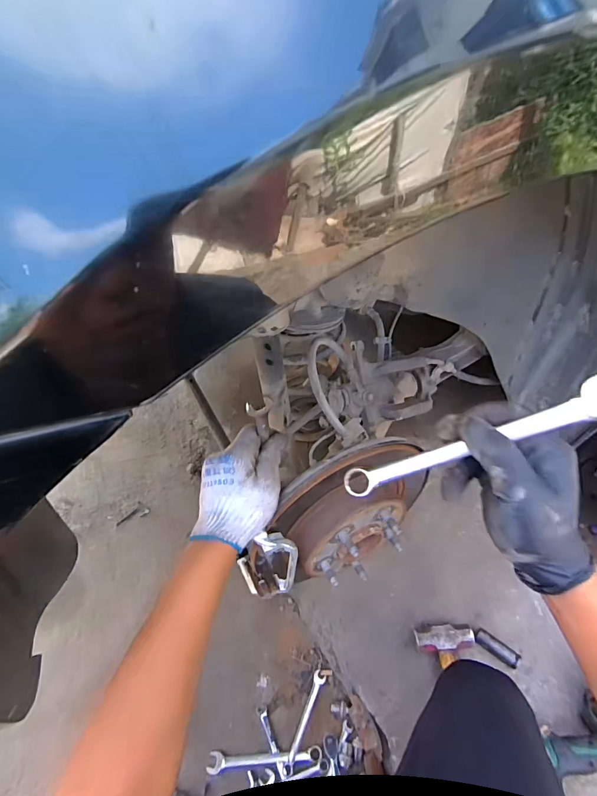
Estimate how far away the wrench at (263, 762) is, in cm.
79.2
